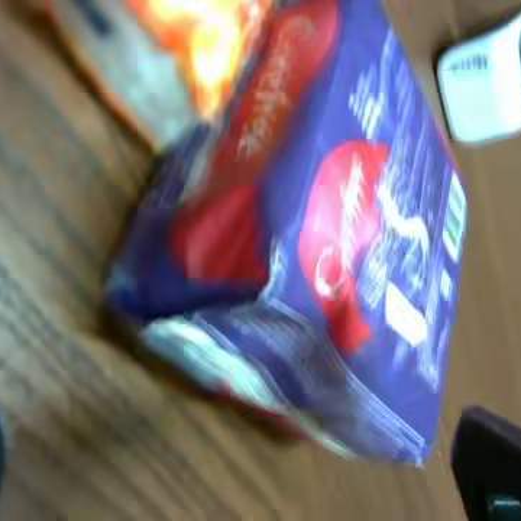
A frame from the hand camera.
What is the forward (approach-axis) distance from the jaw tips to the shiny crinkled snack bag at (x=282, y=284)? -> around 0.017 meters
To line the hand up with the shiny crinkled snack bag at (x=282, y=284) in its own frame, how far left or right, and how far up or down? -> right: 0.012 meters, then up: 0.025 meters
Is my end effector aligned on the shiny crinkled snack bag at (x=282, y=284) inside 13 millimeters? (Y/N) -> N
